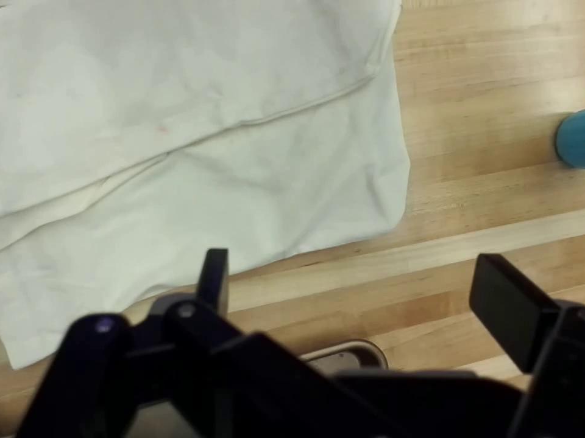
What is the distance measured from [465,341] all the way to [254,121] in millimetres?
298

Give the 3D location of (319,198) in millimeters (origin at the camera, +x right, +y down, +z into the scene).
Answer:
(22, -17, 371)

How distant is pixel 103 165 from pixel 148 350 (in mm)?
267

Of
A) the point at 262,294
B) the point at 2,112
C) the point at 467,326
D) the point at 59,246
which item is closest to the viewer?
the point at 2,112

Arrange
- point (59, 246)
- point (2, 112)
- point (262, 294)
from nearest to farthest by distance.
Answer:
1. point (2, 112)
2. point (59, 246)
3. point (262, 294)

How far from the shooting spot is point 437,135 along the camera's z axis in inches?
16.42

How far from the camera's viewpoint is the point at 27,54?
1.036 feet

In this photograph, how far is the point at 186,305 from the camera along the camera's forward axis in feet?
0.37

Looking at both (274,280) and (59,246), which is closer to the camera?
(59,246)

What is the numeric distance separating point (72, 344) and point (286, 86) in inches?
11.81

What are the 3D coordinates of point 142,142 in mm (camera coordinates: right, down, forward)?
(-117, -60, 343)

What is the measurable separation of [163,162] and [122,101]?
55 mm

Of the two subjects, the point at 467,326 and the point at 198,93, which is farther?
the point at 467,326

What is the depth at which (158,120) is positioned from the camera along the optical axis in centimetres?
34.5

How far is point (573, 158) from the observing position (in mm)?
433

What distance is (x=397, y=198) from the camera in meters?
0.38

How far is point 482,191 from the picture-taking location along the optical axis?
43.5 centimetres

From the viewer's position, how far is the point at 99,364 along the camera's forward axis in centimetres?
9.0

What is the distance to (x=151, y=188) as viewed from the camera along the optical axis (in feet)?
1.16

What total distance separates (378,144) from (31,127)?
0.27 m

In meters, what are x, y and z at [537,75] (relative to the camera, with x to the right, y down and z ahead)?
(0.231, -0.137, 0.436)

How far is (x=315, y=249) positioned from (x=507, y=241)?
0.665ft

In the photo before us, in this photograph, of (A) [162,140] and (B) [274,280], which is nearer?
(A) [162,140]
